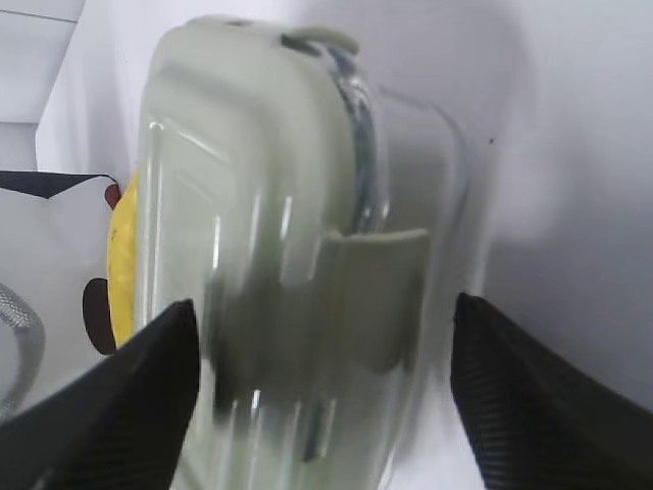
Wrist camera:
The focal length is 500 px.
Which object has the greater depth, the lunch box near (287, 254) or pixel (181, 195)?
Pixel (181, 195).
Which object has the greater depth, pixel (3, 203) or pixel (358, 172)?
Pixel (3, 203).
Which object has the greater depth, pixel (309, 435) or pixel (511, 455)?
Pixel (309, 435).
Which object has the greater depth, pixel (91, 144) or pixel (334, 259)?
Pixel (91, 144).
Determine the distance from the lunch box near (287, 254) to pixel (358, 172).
Around 23 mm.
